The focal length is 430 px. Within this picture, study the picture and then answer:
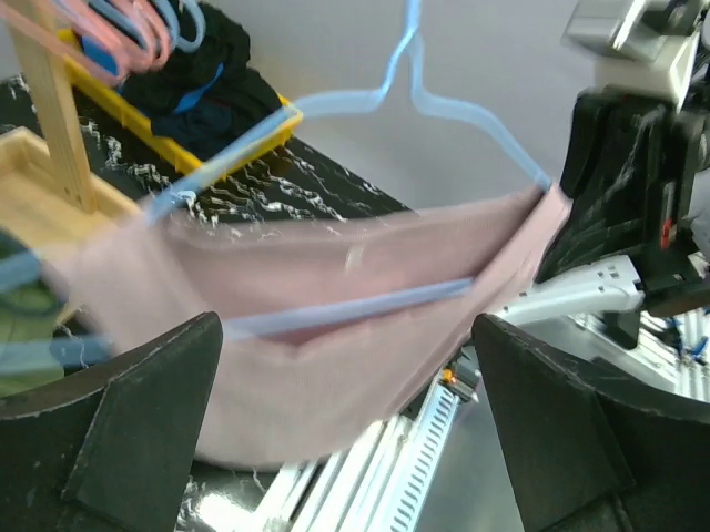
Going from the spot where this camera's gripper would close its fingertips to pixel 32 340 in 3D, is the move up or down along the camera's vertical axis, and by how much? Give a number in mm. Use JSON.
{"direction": "down", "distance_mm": 51}

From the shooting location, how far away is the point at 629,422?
69 millimetres

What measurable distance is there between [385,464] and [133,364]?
511 millimetres

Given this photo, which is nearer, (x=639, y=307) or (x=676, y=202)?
(x=676, y=202)

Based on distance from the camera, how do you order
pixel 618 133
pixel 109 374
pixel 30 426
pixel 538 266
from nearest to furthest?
1. pixel 30 426
2. pixel 109 374
3. pixel 618 133
4. pixel 538 266

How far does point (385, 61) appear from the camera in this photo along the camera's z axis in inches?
27.12

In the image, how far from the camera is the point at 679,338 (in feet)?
2.818

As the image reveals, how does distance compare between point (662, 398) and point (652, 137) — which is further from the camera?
point (652, 137)

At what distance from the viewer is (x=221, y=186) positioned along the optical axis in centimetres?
71.5

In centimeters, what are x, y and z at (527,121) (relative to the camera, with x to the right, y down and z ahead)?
(26.0, -22.7, 65.4)

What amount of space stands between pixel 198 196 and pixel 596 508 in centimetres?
69.6

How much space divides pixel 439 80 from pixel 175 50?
39.2 centimetres

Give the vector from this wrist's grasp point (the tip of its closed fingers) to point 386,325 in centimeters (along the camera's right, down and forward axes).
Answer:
(2.3, 1.9, 15.2)

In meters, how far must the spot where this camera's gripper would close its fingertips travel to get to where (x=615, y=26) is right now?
0.221

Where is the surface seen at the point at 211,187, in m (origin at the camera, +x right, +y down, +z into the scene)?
(-0.238, -0.135, 0.706)

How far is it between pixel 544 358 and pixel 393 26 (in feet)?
2.203

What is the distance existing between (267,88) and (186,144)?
0.180 meters

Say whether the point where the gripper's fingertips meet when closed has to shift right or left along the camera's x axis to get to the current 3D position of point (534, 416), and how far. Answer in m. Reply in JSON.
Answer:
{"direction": "right", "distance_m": 0.045}

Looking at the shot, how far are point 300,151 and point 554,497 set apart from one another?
2.613 feet

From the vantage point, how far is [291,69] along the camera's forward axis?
30.38 inches

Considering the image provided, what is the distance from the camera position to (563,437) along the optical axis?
0.298 feet

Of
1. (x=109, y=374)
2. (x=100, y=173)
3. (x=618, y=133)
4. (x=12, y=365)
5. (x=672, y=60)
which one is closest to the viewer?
(x=109, y=374)

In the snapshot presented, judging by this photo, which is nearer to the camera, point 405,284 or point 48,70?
point 405,284

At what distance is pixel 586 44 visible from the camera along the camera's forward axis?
0.251m

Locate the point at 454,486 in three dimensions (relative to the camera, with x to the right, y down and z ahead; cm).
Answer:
(12.7, 28.1, 55.8)

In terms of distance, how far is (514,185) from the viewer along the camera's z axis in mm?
733

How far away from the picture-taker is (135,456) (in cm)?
9.0
